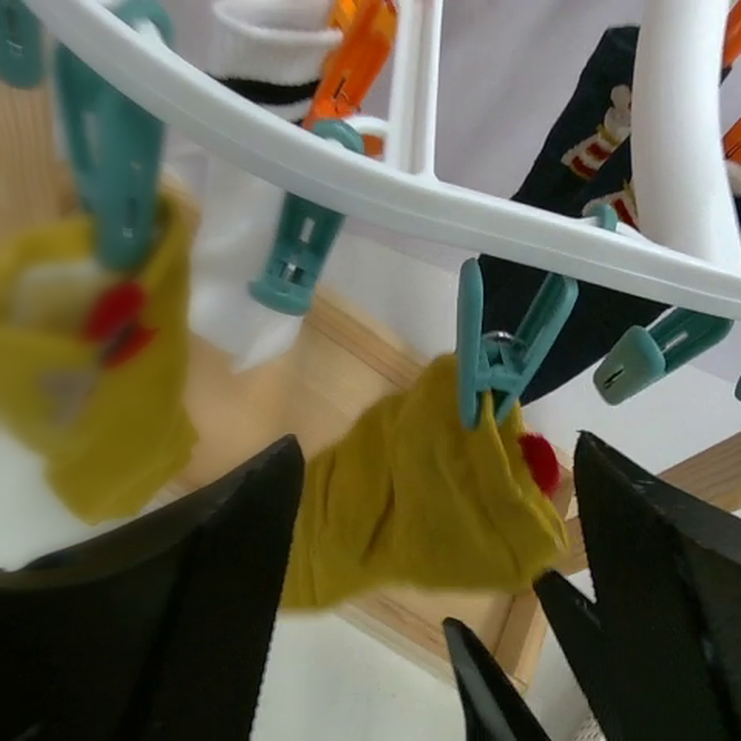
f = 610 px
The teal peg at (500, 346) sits 4.2 cm from the gripper's fingertips.
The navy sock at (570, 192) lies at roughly 34.5 cm from the camera.
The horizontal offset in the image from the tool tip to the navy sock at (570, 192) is 7.5 cm to the right.
